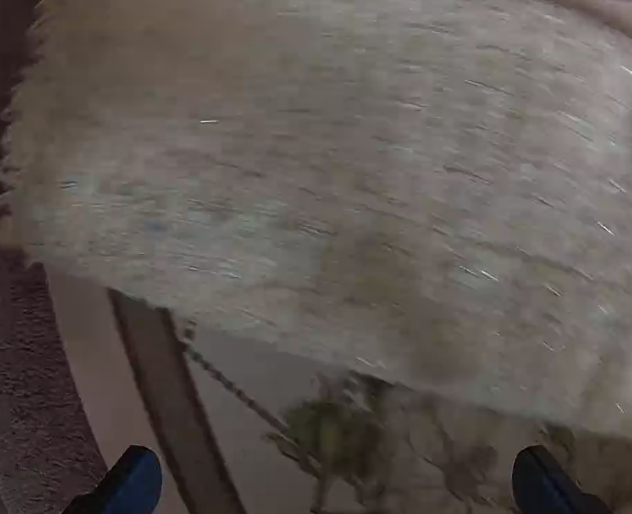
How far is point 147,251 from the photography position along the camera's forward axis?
0.120 metres

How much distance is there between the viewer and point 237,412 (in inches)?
4.91

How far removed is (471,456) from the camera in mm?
123

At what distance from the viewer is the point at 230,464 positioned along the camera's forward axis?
12.4 centimetres

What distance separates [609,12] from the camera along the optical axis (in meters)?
0.127

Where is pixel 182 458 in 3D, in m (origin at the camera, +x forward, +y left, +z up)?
(0.123, 0.045, -0.065)

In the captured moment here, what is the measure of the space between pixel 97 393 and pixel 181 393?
3.1 cm

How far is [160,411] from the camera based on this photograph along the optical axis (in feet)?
0.408

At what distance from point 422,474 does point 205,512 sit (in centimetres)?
7.6

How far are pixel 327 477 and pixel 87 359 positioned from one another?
0.090m

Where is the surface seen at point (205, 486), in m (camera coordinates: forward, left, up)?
(0.123, 0.038, -0.075)

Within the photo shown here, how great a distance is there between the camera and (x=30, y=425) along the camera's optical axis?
0.679m

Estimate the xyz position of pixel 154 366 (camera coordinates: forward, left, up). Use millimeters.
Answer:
(125, 52, -33)

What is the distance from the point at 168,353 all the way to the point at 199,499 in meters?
0.051

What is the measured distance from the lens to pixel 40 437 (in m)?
0.677

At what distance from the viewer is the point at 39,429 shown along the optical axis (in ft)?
2.221
